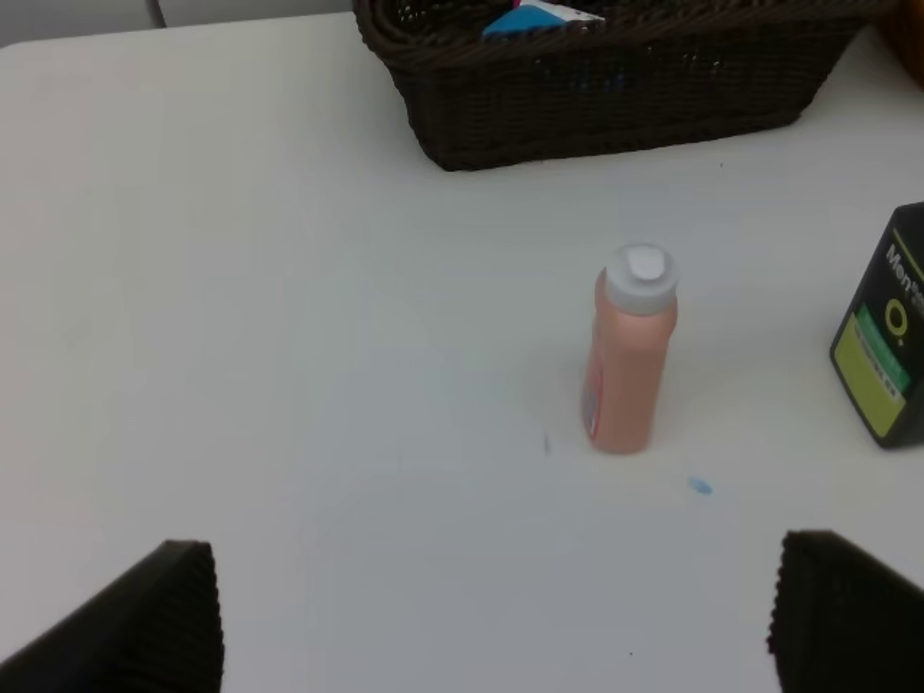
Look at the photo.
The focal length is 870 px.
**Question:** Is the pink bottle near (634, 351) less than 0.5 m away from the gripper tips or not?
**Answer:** yes

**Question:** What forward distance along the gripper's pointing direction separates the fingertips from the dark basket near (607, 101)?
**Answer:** 0.42 m

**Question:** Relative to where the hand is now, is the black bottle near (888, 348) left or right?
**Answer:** right

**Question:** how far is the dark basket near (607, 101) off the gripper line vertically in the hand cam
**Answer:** up by 0.01 m

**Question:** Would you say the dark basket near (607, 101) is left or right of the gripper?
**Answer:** right

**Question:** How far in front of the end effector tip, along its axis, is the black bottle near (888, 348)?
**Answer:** 0.26 m

